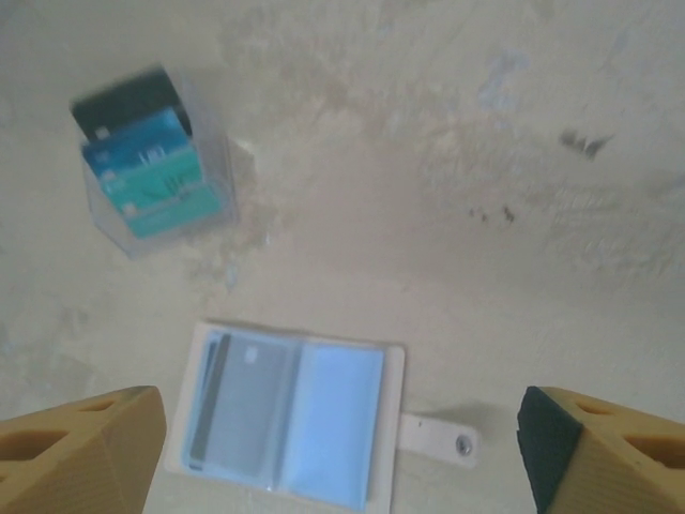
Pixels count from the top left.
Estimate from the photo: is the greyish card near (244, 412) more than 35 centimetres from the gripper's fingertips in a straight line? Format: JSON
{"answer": false}
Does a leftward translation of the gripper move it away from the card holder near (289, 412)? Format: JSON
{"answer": false}
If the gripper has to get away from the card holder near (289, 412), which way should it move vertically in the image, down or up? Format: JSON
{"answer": "up"}
